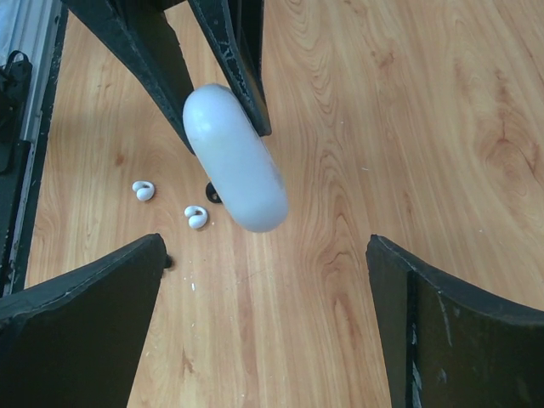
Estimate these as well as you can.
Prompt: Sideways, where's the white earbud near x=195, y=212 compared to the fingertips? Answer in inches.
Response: Maybe 3.3 in to the left.

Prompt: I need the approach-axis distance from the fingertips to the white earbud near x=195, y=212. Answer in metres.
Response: About 0.171 m.

